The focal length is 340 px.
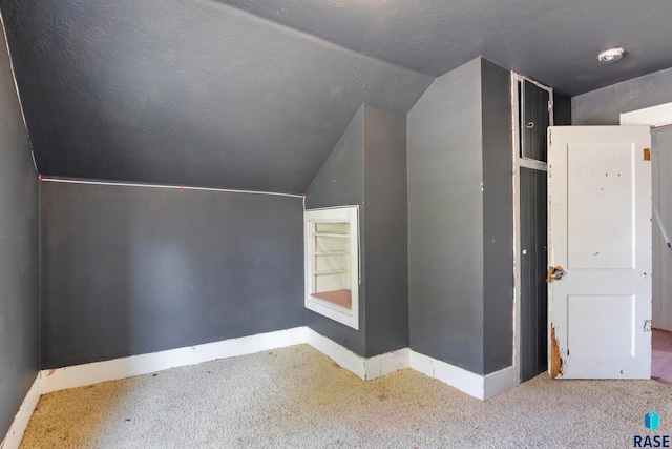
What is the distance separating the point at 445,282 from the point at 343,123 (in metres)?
1.45

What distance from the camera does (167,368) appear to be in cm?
273

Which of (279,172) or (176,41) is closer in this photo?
(176,41)

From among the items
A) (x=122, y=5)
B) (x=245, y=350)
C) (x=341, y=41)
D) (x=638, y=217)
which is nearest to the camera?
(x=122, y=5)

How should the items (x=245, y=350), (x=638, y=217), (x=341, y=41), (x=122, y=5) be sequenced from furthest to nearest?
(x=245, y=350) > (x=638, y=217) > (x=341, y=41) > (x=122, y=5)

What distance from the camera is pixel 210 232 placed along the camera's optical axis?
9.67 feet

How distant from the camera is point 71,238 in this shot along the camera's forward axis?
2.46 m

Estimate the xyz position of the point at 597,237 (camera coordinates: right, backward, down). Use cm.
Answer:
(196, -253, 9)

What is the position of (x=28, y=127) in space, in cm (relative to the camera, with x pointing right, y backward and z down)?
(-187, -207, -59)

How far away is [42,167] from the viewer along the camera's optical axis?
2314mm

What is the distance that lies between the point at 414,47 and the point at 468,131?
2.21 ft

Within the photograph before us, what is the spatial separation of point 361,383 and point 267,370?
0.78 m

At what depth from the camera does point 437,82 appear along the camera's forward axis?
2.59 metres

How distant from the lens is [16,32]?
5.28ft

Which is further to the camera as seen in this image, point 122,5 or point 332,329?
point 332,329

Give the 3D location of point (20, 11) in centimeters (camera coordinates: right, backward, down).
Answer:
(-143, -154, -97)

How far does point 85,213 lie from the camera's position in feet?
8.23

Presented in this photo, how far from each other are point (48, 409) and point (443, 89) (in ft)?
11.3

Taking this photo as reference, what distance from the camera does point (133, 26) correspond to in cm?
172

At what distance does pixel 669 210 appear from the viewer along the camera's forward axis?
368 cm

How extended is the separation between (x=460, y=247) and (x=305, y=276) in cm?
159

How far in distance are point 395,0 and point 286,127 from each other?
120 centimetres

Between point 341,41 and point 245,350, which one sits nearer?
point 341,41
